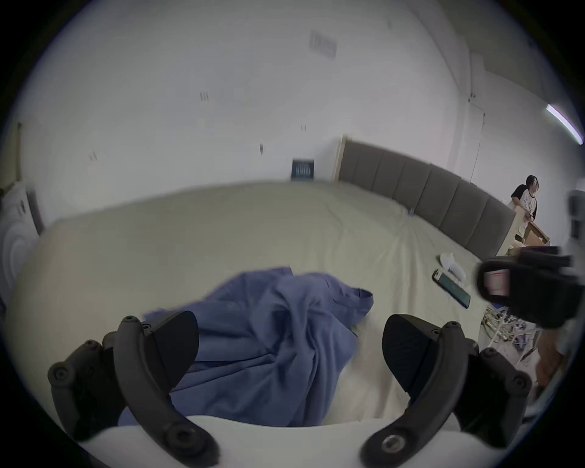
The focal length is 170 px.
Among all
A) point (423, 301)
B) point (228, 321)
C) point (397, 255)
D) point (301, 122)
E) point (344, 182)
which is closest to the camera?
point (228, 321)

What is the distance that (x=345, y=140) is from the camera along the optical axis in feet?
3.52

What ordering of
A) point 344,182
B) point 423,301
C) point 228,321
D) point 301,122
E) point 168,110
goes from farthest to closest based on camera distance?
point 344,182 > point 301,122 > point 168,110 > point 423,301 > point 228,321

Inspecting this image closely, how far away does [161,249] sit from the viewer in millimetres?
355

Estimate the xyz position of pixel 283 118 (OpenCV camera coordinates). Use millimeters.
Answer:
(-54, -686, 873)

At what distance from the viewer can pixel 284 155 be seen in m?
1.01

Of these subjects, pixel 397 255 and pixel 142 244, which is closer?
pixel 142 244

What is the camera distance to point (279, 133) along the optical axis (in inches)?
35.92

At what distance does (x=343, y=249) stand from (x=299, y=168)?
0.81m

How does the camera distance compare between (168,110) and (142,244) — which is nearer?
(142,244)

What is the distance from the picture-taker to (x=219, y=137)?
75.5 cm

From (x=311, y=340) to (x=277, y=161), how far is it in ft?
3.34

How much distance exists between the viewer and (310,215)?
618mm

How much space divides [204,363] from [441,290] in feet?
1.89

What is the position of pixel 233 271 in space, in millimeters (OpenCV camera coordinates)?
(-125, 77, 345)

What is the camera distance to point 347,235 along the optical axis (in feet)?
1.74

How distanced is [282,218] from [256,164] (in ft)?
1.79

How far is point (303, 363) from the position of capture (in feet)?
0.52

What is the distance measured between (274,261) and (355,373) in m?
0.28

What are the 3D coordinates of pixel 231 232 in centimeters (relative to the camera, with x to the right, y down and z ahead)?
(-17.3, -0.7, 46.5)

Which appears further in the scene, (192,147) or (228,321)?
(192,147)

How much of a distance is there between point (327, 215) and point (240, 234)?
338 mm

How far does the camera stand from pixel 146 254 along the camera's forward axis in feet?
1.07
